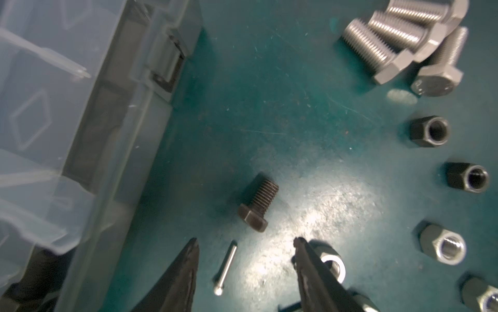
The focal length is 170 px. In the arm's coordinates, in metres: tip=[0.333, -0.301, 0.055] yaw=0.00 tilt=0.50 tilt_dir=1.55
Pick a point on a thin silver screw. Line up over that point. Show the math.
Thin silver screw: pixel (405, 35)
Going straight down, the gripper lands at: (244, 222)
Offset right in the image ≈ 0.118 m
Offset up in the image ≈ 0.132 m
Image right, in the arm's axes = (cos(yaw), sin(yaw)) = (cos(0.00), sin(0.00)) = (1.000, 0.000)
Image up, in the arm's axes = (-sin(yaw), cos(yaw)) = (0.000, 1.000)
Move = offset right × image right + offset up × image up = 0.118 × (1.000, 0.000) + 0.132 × (0.000, 1.000) = (0.118, 0.132) m
New position = tip + move = (0.333, -0.301) + (0.118, 0.132) = (0.451, -0.169) m
Distance to move = √(0.118² + 0.132²) = 0.177 m
Lined up already (within 0.02 m)? 0.177 ≥ 0.02, so no
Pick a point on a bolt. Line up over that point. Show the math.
Bolt: pixel (388, 63)
Going straight down, the gripper lands at: (244, 222)
Offset right in the image ≈ 0.105 m
Offset up in the image ≈ 0.112 m
Image right, in the arm's axes = (cos(yaw), sin(yaw)) = (cos(0.00), sin(0.00)) = (1.000, 0.000)
Image up, in the arm's axes = (-sin(yaw), cos(yaw)) = (0.000, 1.000)
Move = offset right × image right + offset up × image up = 0.105 × (1.000, 0.000) + 0.112 × (0.000, 1.000) = (0.105, 0.112) m
New position = tip + move = (0.333, -0.301) + (0.105, 0.112) = (0.438, -0.189) m
Distance to move = √(0.105² + 0.112²) = 0.154 m
Lined up already (within 0.02 m)? 0.154 ≥ 0.02, so no
